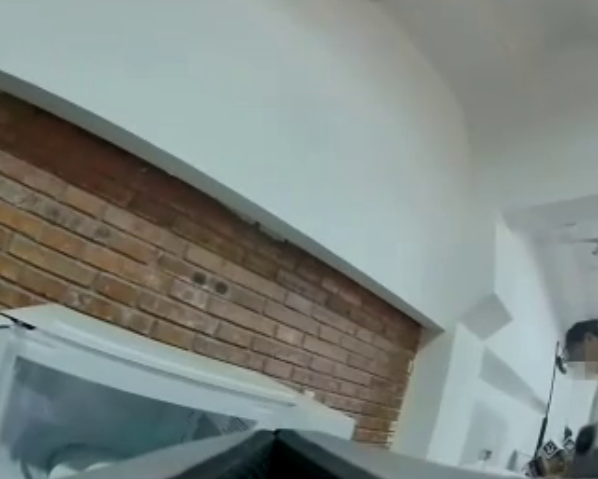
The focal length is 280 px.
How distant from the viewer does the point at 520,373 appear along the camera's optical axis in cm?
170.5

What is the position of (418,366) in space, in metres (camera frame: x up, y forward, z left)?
(-0.627, 1.290, -0.625)

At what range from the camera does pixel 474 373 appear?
1356mm

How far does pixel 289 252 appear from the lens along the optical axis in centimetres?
98.0

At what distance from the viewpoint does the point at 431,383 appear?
3.974ft

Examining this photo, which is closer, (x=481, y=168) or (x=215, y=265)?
(x=215, y=265)

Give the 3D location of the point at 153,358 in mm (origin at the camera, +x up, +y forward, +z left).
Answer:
(-122, 255, 154)

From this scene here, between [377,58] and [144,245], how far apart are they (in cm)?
139.1

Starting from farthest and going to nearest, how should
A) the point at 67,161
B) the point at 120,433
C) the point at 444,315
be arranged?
the point at 444,315 → the point at 67,161 → the point at 120,433

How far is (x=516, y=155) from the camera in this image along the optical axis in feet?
5.766

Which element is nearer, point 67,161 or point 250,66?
point 67,161

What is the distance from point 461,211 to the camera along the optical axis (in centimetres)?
159.9

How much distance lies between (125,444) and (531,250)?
2817 mm

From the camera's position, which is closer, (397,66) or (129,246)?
(129,246)

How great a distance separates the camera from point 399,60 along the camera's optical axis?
4.912 feet

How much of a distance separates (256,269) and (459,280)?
1.153 metres

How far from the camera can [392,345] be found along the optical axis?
48.55 inches

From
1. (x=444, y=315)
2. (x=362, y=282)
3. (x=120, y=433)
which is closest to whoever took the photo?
(x=120, y=433)

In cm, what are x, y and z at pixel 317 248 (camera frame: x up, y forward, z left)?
(-3.0, 93.4, -6.2)

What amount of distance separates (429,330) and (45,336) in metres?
1.533

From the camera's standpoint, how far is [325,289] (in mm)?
1046

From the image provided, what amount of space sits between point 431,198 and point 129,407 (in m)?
1.483

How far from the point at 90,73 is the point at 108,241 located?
0.446 metres
